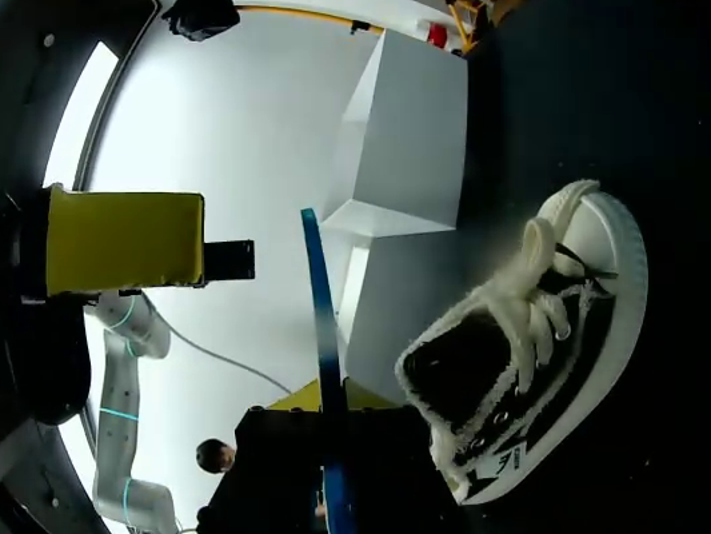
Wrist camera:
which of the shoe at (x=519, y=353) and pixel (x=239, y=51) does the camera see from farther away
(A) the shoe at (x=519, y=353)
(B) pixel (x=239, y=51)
B
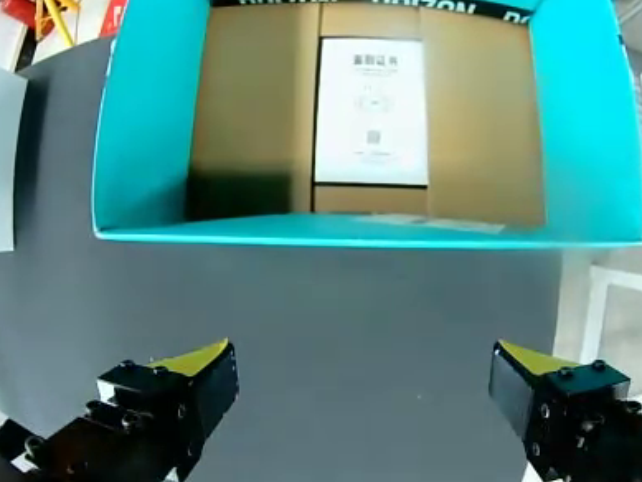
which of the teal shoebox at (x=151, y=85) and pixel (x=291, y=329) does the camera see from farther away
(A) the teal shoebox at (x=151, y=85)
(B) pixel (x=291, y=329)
B
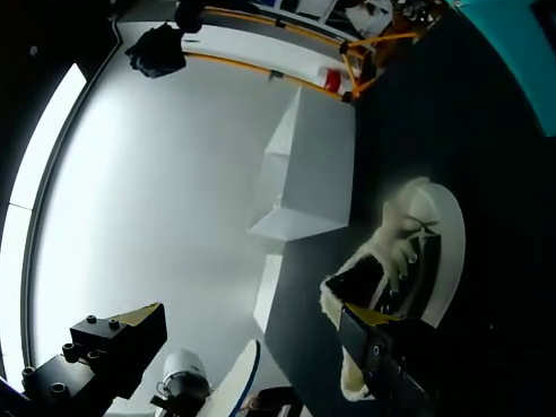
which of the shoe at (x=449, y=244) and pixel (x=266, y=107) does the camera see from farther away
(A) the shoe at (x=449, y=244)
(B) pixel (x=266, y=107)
B
